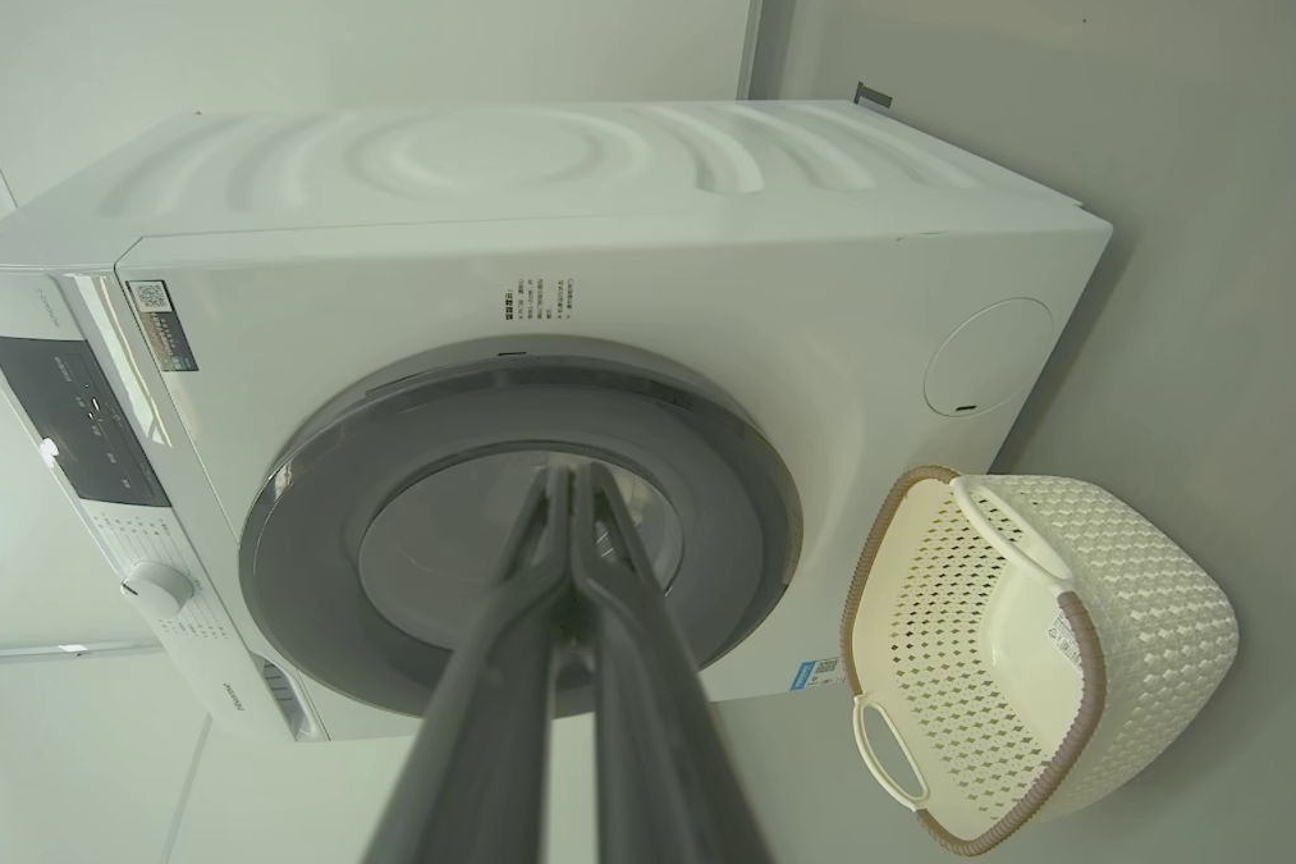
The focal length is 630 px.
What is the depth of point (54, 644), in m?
1.422
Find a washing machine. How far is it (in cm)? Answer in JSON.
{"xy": [530, 173], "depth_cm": 48.7}
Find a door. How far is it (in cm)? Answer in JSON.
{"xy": [300, 544], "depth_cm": 48.1}
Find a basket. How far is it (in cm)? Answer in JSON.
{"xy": [1150, 609], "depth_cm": 37.7}
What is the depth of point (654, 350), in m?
0.437
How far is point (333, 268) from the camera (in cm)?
37.5
